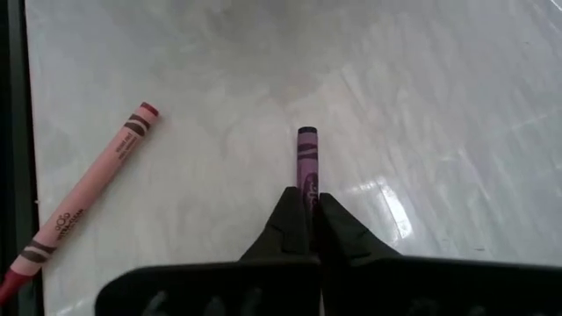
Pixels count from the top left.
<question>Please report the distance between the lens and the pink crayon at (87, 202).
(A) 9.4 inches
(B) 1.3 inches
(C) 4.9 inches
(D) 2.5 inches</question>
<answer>C</answer>
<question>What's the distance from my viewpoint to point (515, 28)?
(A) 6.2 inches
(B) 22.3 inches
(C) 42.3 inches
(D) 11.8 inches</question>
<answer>A</answer>
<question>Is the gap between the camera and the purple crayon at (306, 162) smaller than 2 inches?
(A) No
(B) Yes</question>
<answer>A</answer>
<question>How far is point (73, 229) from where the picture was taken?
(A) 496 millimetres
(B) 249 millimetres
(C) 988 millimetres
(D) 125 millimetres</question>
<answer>D</answer>
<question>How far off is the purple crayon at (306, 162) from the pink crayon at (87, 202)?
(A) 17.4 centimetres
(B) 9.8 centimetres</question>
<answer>B</answer>
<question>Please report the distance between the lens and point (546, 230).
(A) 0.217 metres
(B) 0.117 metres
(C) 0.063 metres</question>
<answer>B</answer>
